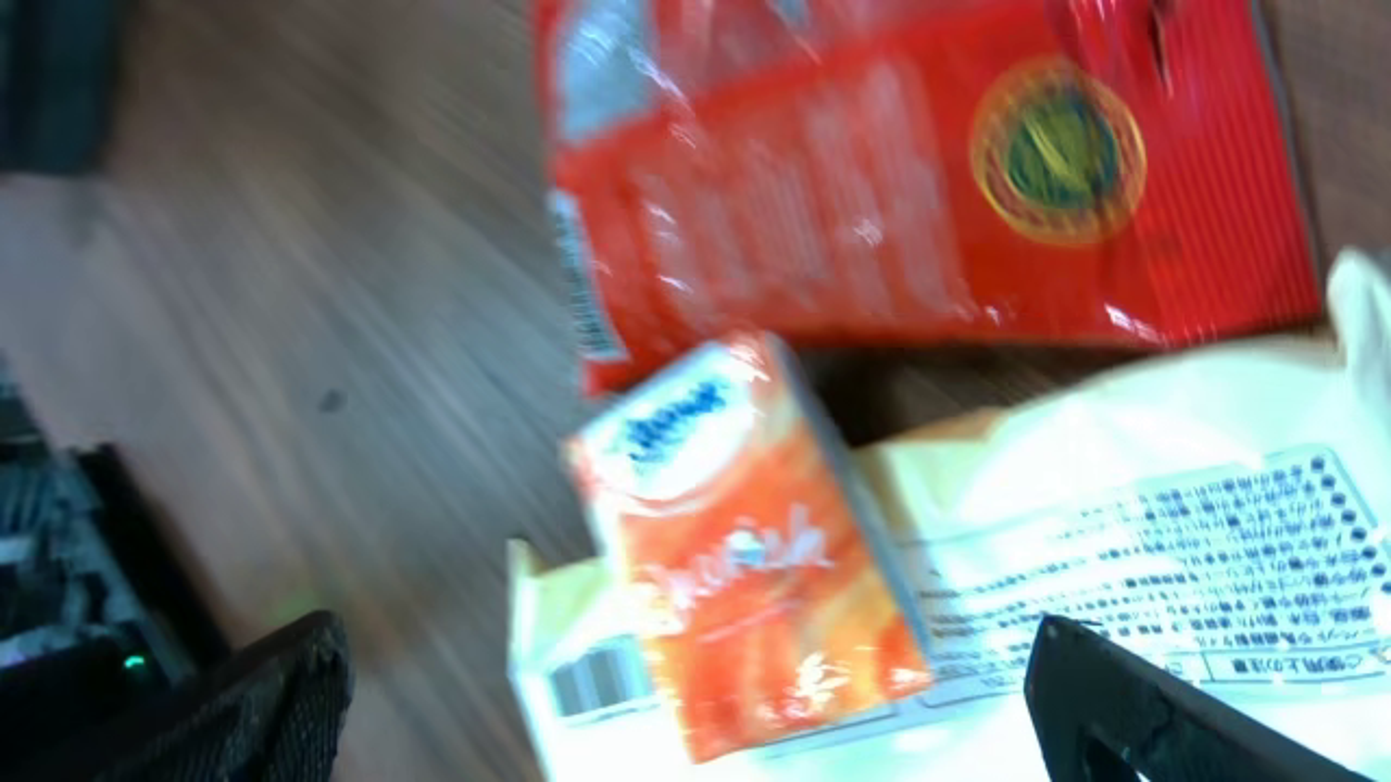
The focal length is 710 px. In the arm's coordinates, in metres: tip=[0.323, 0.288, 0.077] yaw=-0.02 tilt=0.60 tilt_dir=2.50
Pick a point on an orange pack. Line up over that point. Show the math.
Orange pack: at (731, 511)
Going straight down, the gripper lands at: (792, 562)
Gap right in the image ≈ -0.012 m
Gap up in the image ≈ 0.009 m
Image right, in the arm's axes = (cos(yaw), sin(yaw)) = (cos(-0.02), sin(-0.02)) = (1.000, -0.020)
Image up, in the arm's axes = (-sin(yaw), cos(yaw)) = (0.020, 1.000)
Move = gap right × image right + gap up × image up = -0.012 × (1.000, -0.020) + 0.009 × (0.020, 1.000) = (-0.012, 0.009) m
Target = tip + move = (0.323, 0.288) + (-0.012, 0.009) = (0.311, 0.297) m
Length of the move = √((-0.012)² + 0.009²) = 0.015 m
Lined up before the move (within 0.02 m)? 0.015 < 0.02, so yes
